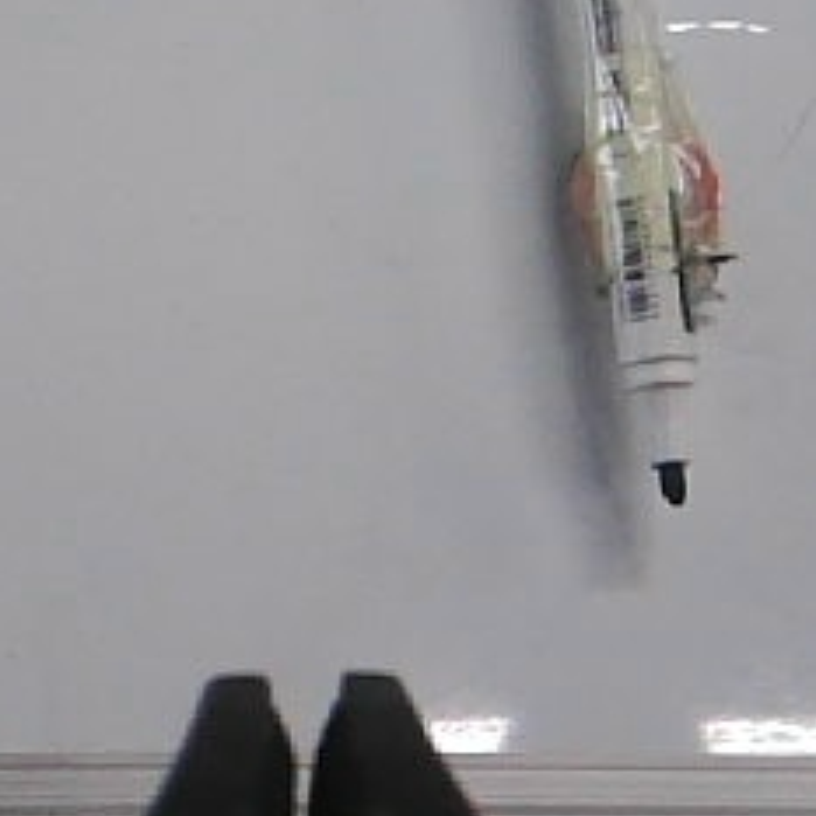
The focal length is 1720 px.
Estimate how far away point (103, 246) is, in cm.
34.1
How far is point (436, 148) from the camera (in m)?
0.35
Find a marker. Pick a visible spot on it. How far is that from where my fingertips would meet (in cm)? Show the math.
Where the fingertips would meet: pixel (297, 799), depth: about 11.6 cm
Marker: pixel (646, 183), depth: about 32.3 cm
Forward = object depth - fingertip depth = 32.3 - 11.6 = 20.7 cm
Right of the fingertips: about 6.5 cm
Down from the fingertips: about -5.6 cm
Distance = sqrt(forward^2 + right^2 + down^2) = sqrt(20.7^2 + 6.5^2 + (-5.6)^2) = 22.4 cm
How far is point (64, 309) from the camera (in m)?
0.34
